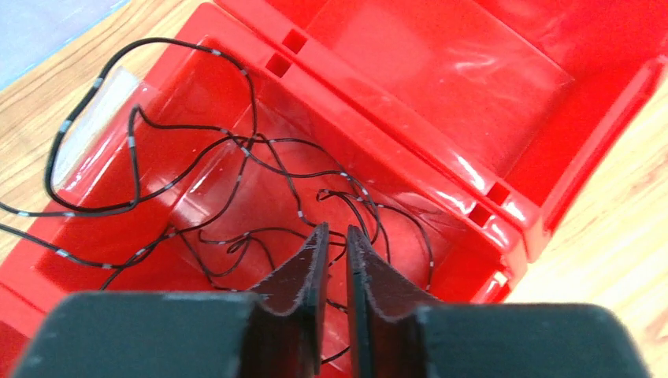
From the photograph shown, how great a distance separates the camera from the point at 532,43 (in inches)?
7.75

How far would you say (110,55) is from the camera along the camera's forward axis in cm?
19.3

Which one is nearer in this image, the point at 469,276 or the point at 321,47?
the point at 321,47

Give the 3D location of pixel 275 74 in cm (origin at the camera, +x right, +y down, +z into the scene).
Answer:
(-2.4, -4.3, 12.4)

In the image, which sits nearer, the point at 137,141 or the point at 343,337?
the point at 137,141

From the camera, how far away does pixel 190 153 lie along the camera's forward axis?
16.0 centimetres

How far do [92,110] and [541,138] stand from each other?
0.21 meters

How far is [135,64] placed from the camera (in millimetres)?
193

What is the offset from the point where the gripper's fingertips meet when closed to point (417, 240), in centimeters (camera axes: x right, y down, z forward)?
(4.6, 1.0, 4.7)

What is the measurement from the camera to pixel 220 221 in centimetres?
19.2

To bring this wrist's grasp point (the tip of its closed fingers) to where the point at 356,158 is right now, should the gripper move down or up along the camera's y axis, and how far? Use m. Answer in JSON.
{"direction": "up", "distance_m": 0.031}

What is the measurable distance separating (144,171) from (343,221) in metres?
0.10

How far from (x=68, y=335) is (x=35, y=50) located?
225 millimetres

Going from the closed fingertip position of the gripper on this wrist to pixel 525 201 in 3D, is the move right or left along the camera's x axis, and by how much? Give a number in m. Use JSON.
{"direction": "right", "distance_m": 0.068}

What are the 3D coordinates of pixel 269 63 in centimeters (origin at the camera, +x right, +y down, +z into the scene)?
(-2.5, -4.5, 11.9)

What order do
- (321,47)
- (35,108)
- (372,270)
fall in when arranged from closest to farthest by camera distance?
(372,270) → (321,47) → (35,108)

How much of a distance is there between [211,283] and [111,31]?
0.15 m

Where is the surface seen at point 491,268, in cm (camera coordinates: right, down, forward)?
(7.1, 3.6, 15.8)

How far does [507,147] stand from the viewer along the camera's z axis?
0.20 metres

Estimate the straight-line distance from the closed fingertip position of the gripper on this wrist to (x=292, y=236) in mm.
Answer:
53

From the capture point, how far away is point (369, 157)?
0.13 metres

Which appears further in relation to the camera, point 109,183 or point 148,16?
point 148,16

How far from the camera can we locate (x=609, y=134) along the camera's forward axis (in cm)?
16.1

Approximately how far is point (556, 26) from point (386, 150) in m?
0.13

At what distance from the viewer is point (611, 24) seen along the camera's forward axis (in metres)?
0.16

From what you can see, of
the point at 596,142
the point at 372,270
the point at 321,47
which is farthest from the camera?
the point at 596,142

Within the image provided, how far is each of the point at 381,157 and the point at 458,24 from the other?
0.13 m
